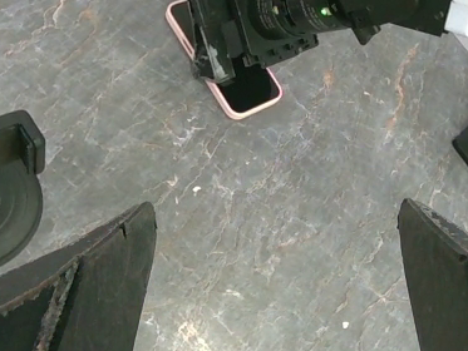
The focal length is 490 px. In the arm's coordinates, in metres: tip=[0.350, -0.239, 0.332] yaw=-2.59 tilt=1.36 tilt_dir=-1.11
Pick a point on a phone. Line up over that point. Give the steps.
Phone: pixel (254, 90)
Going straight down, the gripper lands at: (131, 329)
Error right in the picture ≈ 0.099 m
Error up in the picture ≈ 0.254 m
Picture right, in the arm's axes = (cos(yaw), sin(yaw)) = (cos(-2.59), sin(-2.59)) = (-0.852, -0.524)
Picture up, in the arm's axes = (-sin(yaw), cos(yaw)) = (0.524, -0.852)
Move = error right * picture right + error up * picture up = 0.099 * (-0.852, -0.524) + 0.254 * (0.524, -0.852) = (0.049, -0.268) m
New position = tip + move = (0.350, -0.239) + (0.049, -0.268) = (0.399, -0.507) m
Length of the move = sqrt(0.049^2 + (-0.268)^2) = 0.272 m
Lined up before moving (within 0.02 m)? 0.272 >= 0.02, so no
